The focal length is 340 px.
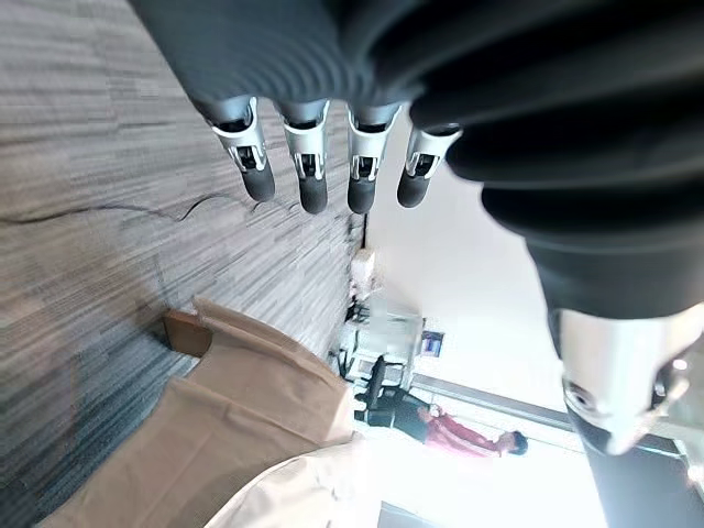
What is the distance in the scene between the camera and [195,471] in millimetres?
506

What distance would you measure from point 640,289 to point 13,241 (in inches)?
29.50

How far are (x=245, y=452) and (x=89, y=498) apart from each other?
0.667 ft

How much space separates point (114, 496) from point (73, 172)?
0.514 m

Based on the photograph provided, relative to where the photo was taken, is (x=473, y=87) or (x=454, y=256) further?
(x=454, y=256)

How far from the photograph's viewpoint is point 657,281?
8.9 cm

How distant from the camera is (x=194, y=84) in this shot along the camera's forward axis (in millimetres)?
77

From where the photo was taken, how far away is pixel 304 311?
1.770 metres

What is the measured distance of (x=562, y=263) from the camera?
0.096m

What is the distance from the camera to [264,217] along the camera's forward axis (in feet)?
3.855

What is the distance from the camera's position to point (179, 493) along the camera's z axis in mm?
479

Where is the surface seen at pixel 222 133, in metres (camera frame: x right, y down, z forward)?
(-0.044, -0.049, 0.112)

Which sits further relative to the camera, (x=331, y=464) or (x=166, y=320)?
(x=166, y=320)

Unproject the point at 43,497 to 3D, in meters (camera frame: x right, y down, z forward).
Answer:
(-0.608, 0.412, 0.653)

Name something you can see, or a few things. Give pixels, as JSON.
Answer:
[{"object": "tan skirt", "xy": [242, 406]}]

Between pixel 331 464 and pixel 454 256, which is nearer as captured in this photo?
pixel 331 464

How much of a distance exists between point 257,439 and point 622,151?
0.599 meters

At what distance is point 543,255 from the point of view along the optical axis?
0.099 m
